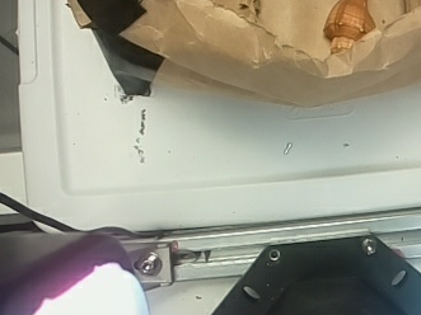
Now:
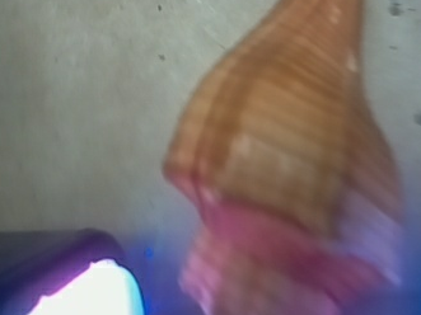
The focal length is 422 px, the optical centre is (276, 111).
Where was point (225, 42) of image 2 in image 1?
[333, 3]
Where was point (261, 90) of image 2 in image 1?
[346, 7]
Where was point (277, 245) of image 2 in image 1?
[351, 34]
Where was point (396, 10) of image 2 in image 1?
out of view
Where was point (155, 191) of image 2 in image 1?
[318, 38]
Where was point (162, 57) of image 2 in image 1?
[318, 7]
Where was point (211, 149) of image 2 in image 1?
[337, 18]
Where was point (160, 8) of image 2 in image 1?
out of view
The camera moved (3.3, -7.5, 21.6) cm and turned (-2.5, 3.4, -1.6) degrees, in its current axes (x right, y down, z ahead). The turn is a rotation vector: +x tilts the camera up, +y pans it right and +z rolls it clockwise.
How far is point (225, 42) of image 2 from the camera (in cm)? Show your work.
Match in image 1: (333, 3)
Lens distortion: small
With the camera's turn undone = (333, 3) rotated by (2.5, -3.4, 1.6) degrees = (311, -15)
Disparity in x = 311 − 225 = 86 px
Pixels from centre = 311 − 276 = 35 px
Depth = (focal length × move right − pixels from centre × move ahead) / disparity = (422 × 3.3 − 35 × 21.6) / 86 = (1392.6 − 756) / 86 = 636.6 / 86 = 7.4 cm
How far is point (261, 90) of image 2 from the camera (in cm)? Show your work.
Match in image 1: (346, 7)
Lens distortion: small
With the camera's turn undone = (346, 7) rotated by (2.5, -3.4, 1.6) degrees = (324, -10)
Disparity in y = -10 − 90 = -100 px
Pixels from centre = -10 − 111 = -121 px
Depth = (focal length × move down − pixels from centre × move ahead) / disparity = (422 × (-7.5) − (-121) × 21.6) / (-100) = (-3165 − (-2613.6)) / (-100) = -551.4 / (-100) = 5.5 cm
